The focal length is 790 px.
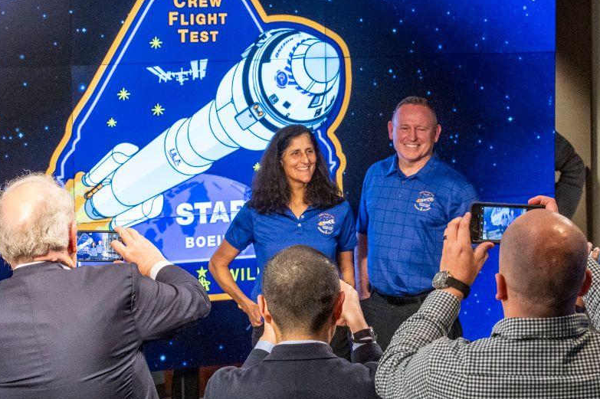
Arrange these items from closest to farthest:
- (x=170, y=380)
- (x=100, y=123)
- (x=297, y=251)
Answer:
(x=297, y=251), (x=100, y=123), (x=170, y=380)

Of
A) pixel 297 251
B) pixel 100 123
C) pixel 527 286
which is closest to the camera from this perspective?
pixel 527 286

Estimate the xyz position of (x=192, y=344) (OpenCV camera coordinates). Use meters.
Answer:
(-0.57, 0.76, 4.21)

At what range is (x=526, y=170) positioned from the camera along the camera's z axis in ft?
14.3

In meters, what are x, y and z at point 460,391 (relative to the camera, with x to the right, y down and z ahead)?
(0.34, 0.40, 1.66)

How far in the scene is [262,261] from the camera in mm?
4065

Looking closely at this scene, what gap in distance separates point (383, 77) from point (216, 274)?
136cm

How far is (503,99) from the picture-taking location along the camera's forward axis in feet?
14.2

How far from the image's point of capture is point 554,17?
4310 millimetres

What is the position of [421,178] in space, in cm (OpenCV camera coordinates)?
(65, -11, 420)

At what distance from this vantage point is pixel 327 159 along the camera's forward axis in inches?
164

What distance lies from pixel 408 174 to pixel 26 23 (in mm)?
2064

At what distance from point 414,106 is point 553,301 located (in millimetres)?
2625

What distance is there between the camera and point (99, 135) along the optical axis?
400 centimetres

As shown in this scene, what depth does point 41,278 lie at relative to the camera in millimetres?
2116

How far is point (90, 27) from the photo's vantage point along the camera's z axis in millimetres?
3954

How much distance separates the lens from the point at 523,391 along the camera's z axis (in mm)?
1628

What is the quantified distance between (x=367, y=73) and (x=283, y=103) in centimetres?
48

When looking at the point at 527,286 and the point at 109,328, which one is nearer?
the point at 527,286

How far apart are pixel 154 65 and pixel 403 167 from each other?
1.39 m

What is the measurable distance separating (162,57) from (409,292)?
1.76m

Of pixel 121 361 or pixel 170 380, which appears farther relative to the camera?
pixel 170 380
